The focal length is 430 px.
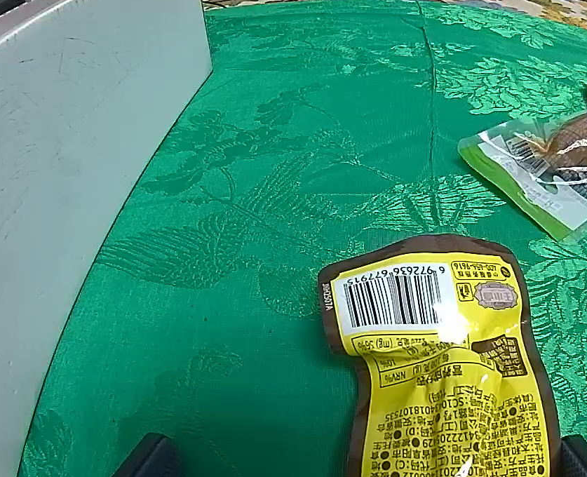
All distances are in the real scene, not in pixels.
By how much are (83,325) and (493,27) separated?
0.416 meters

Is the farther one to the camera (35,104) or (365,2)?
(365,2)

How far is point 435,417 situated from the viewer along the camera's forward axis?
0.304ft

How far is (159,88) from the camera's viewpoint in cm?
22.7

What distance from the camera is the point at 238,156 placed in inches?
8.35

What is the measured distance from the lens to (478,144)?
0.187 m

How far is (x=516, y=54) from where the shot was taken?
303 mm

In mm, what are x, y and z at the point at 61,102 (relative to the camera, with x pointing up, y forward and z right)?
(56, 146, -91)

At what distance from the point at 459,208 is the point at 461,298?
0.063 metres

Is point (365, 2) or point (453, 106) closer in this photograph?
point (453, 106)

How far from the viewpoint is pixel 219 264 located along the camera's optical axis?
0.160 meters

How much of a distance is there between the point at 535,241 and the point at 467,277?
0.177ft

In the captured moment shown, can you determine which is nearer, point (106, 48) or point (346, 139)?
point (106, 48)

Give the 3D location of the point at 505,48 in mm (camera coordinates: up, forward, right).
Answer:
(170, 311, 169)

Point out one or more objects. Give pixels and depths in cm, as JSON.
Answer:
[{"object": "green brocade cloth", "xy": [300, 170], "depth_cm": 19.7}]

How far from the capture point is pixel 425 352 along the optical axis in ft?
0.354

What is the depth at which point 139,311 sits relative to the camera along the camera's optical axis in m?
0.149

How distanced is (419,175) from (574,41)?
33.5 cm
